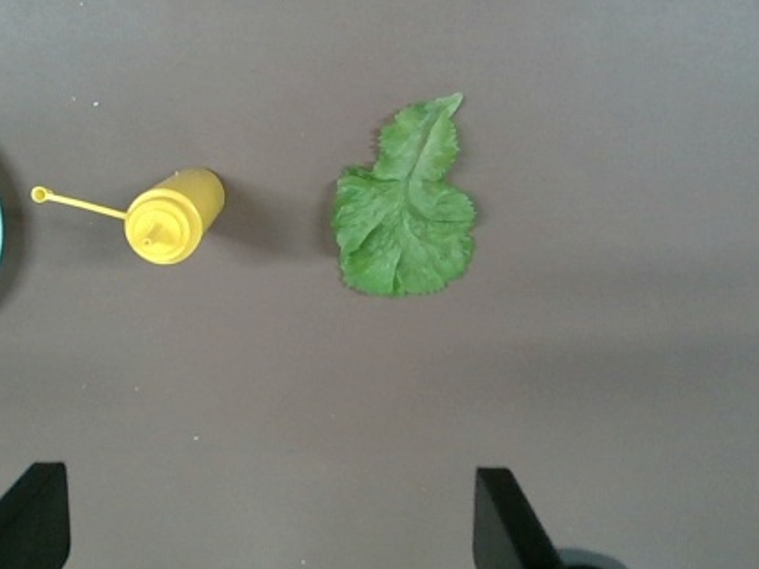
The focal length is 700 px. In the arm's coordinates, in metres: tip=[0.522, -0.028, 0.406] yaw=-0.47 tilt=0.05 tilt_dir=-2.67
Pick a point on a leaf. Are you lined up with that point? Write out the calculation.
Leaf: pixel (401, 219)
Spot straight below the gripper: (321, 225)
Offset right in the picture ≈ 0.063 m
Offset up in the picture ≈ 0.006 m
Picture right, in the arm's axes = (cos(yaw), sin(yaw)) = (cos(-0.47), sin(-0.47)) = (0.892, -0.453)
Picture up, in the arm's axes = (-sin(yaw), cos(yaw)) = (0.453, 0.892)
Move = offset right · picture right + offset up · picture up = 0.063 · (0.892, -0.453) + 0.006 · (0.453, 0.892) = (0.059, -0.023) m
New position = tip + move = (0.522, -0.028) + (0.059, -0.023) = (0.581, -0.051) m
Distance to move = √(0.059² + (-0.023)²) = 0.063 m
Lined up (within 0.02 m)? 0.063 ≥ 0.02, so no
